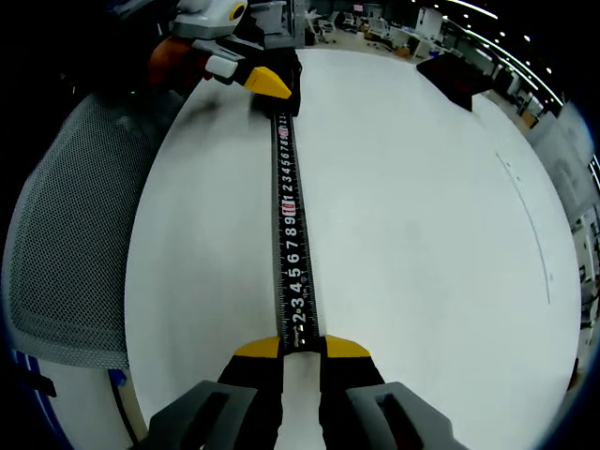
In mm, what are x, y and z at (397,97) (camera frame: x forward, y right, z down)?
(225, 150, -219)

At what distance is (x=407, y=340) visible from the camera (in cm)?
12.0

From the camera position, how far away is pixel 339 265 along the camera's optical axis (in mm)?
142

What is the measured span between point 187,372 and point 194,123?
28.9 centimetres

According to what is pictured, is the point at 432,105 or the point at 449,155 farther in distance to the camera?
the point at 432,105

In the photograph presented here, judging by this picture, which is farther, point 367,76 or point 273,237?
point 367,76

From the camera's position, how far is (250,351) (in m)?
0.082

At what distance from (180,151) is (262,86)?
122 millimetres

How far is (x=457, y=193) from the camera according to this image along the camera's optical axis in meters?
0.163

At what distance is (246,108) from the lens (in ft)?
0.700

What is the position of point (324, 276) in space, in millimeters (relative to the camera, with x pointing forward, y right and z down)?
(140, 16, 28)

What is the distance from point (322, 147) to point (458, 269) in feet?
0.575

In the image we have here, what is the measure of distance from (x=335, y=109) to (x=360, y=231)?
6.45 inches

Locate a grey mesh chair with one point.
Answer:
(65, 235)

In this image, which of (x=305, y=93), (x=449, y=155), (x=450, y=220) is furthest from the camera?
(x=305, y=93)

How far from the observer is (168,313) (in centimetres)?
12.9

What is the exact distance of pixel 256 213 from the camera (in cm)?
15.8

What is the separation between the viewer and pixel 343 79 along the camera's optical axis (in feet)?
0.788
